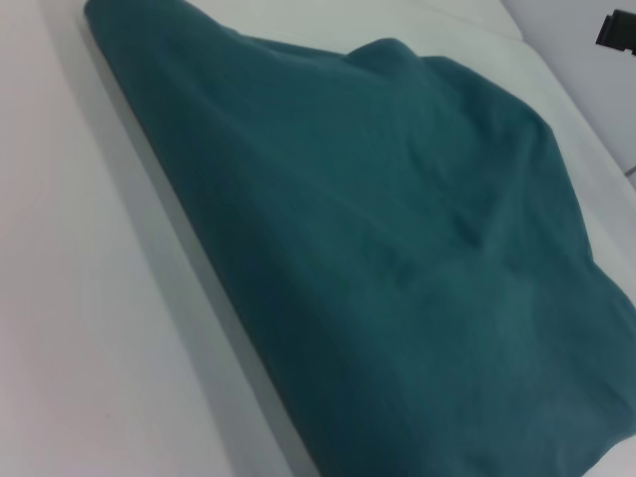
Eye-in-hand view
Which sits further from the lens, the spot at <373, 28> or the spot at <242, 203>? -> The spot at <373, 28>
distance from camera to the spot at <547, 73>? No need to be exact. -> 700mm
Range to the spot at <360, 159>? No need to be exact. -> 287mm
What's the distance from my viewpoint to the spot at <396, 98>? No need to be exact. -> 331mm
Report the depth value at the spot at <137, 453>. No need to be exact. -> 162mm
